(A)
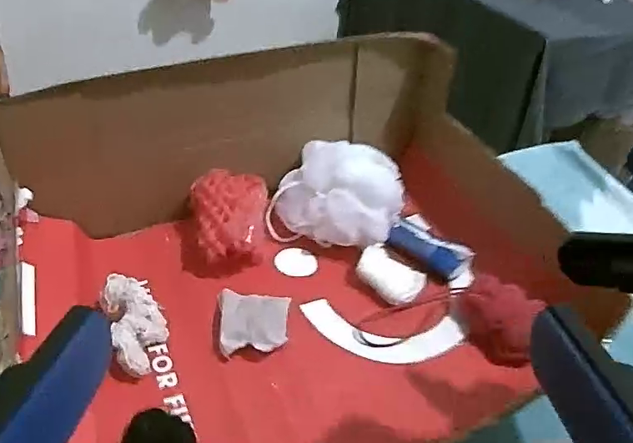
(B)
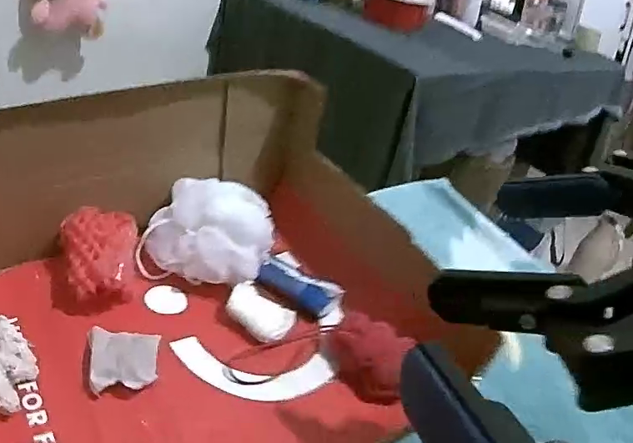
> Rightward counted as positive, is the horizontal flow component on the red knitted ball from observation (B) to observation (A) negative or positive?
positive
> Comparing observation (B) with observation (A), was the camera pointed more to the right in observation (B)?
yes
